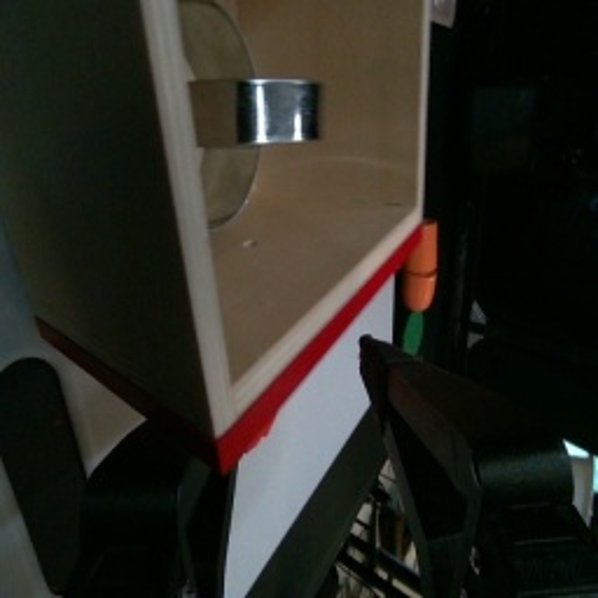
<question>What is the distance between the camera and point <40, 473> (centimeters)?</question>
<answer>14.1</answer>
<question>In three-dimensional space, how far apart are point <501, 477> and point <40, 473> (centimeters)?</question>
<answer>16.0</answer>
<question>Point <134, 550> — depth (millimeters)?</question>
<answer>65</answer>
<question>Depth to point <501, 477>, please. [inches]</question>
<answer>2.5</answer>
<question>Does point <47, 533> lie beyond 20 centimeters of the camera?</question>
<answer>no</answer>
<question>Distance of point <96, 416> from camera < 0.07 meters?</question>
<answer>no</answer>
